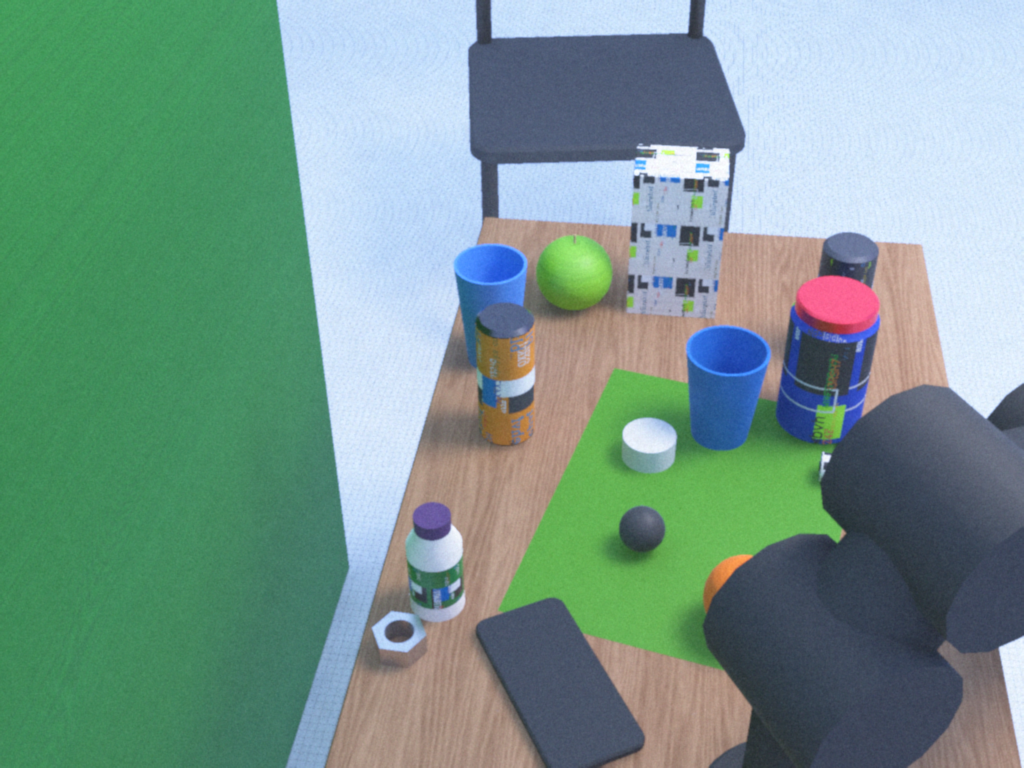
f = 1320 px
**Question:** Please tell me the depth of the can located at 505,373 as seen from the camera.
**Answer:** 46.8 in or so.

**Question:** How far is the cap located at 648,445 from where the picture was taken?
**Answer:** 47.6 in from the camera.

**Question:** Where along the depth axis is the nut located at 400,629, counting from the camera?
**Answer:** It's 41.9 in away.

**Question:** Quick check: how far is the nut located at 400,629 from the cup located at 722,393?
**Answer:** Close to 14.1 in.

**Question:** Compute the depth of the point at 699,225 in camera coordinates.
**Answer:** It's 52.6 in away.

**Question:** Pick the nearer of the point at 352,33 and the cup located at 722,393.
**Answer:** Going with the cup located at 722,393.

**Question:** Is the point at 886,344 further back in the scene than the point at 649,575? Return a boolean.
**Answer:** True

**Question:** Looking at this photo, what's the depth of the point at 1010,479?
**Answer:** 27.9 in or so.

